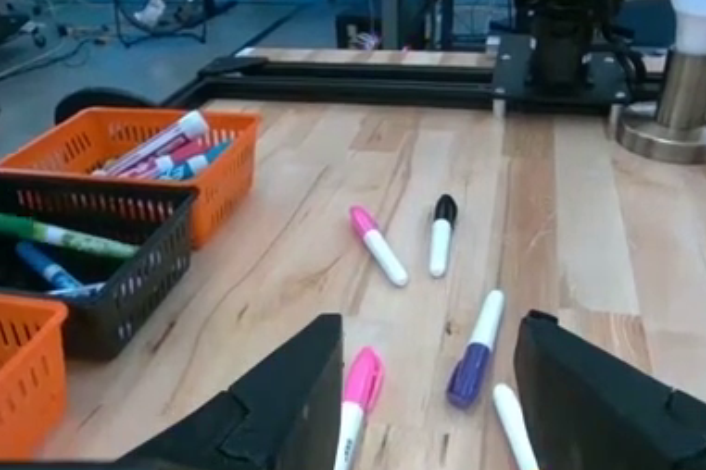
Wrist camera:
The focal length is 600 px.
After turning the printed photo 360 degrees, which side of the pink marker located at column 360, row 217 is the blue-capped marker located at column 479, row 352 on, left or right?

right

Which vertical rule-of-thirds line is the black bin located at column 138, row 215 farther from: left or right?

right

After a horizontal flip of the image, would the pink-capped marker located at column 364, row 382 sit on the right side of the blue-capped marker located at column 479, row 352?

yes

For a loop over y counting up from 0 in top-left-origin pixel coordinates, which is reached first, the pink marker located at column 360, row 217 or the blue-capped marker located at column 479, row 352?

the pink marker

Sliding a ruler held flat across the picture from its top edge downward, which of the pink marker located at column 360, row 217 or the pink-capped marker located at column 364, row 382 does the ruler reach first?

the pink marker

